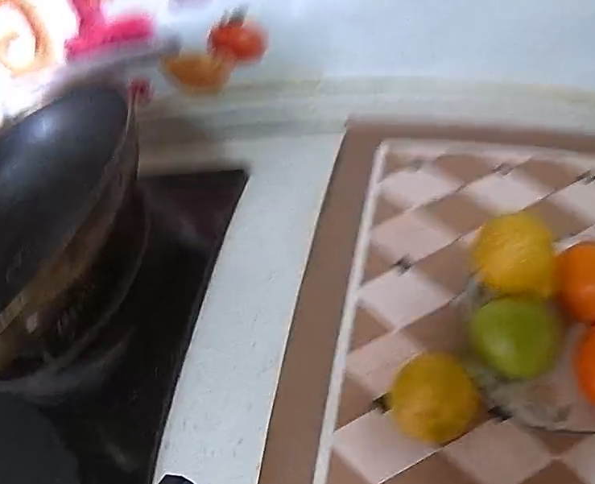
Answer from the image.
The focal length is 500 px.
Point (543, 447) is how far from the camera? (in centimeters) Roughly 28.5 centimeters from the viewpoint.
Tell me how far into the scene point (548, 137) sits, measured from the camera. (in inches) Around 18.0 inches.
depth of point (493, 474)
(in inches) Maybe 11.2 inches.
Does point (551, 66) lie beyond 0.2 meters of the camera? Yep
